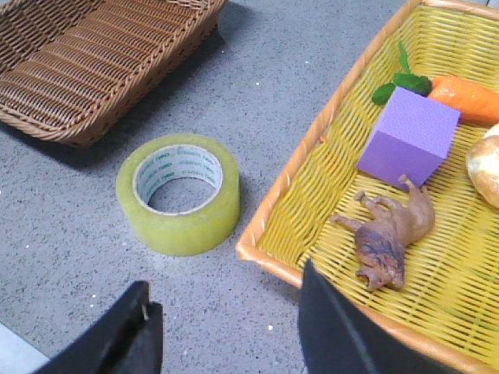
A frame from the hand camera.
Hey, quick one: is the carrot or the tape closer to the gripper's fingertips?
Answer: The tape
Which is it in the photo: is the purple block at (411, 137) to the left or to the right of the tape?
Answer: Right
